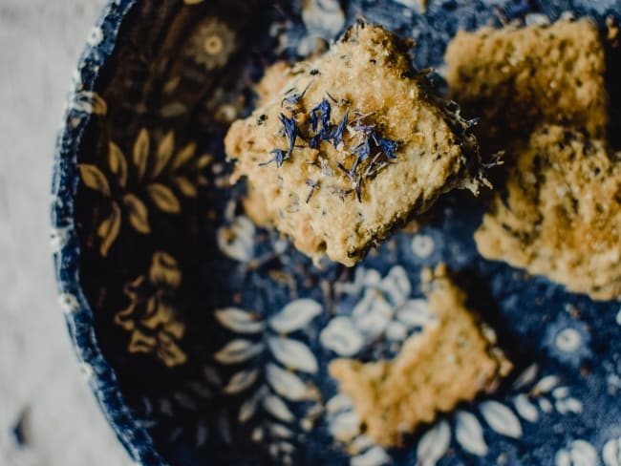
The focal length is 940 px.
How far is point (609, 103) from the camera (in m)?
0.238
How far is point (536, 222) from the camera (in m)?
0.238
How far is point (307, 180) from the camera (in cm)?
22.0
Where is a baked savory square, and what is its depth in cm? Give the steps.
Pixel: (351, 148)
Edges: (246, 203), (452, 102)
Span in the image = √((452 − 246)² + (203 − 102)²) = 229 px
Actual span ≈ 5.3 cm
Depth = focal length × actual span / span in the image = 940 × 5.3 / 229 = 21.8 cm
